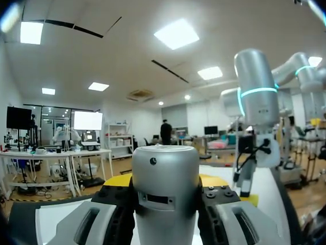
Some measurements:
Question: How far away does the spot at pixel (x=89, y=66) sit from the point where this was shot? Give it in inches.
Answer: 92.8 in

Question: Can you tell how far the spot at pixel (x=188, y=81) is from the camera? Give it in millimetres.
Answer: 3750 mm

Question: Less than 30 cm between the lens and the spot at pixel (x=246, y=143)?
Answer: yes

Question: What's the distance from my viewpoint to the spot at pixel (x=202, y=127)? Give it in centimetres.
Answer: 543.1 cm

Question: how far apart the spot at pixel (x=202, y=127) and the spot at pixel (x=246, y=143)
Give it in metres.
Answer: 5.460 m

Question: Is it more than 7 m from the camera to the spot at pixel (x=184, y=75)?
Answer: no

